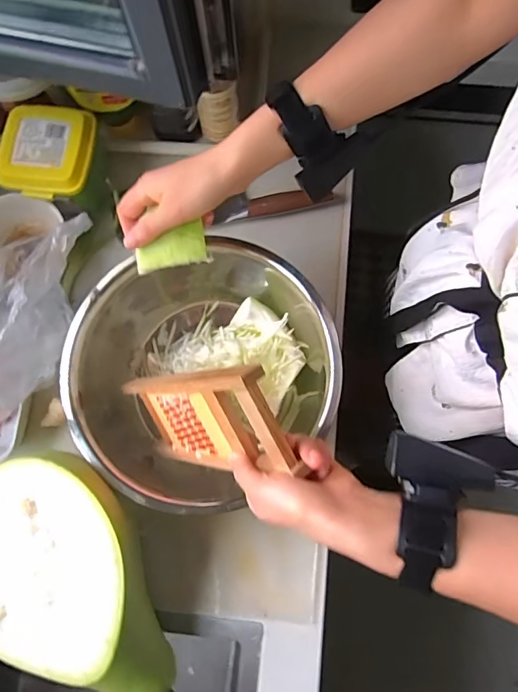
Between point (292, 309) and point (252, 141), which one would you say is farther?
point (292, 309)

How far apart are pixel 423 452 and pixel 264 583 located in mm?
338

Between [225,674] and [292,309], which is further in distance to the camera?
[225,674]

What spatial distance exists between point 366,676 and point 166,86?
58.63 inches

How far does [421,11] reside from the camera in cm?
32.6

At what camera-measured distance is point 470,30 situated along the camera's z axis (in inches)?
12.88

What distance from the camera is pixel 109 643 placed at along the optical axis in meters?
0.46

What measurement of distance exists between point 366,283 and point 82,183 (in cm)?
116.6

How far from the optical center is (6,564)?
1.573 ft

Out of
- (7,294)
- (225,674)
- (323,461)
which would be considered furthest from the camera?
(225,674)

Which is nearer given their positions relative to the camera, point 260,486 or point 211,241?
point 260,486

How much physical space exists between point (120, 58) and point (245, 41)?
28.0cm

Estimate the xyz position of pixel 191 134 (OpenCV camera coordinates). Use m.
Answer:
(-0.096, -0.302, 0.659)

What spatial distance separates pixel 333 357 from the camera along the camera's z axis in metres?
0.52

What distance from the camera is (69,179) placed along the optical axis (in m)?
0.56

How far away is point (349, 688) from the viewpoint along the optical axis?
49.42 inches

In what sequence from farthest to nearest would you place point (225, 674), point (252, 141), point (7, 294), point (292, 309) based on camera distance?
1. point (225, 674)
2. point (292, 309)
3. point (7, 294)
4. point (252, 141)

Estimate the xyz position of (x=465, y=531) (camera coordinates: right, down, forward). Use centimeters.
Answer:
(13.3, 11.9, 29.8)

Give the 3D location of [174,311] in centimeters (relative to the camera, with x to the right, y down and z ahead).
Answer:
(-11.3, -4.6, 61.8)

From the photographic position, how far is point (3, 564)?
1.573 ft

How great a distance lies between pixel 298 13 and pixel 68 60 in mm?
442

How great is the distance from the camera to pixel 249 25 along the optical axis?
0.61m

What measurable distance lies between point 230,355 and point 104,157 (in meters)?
0.38
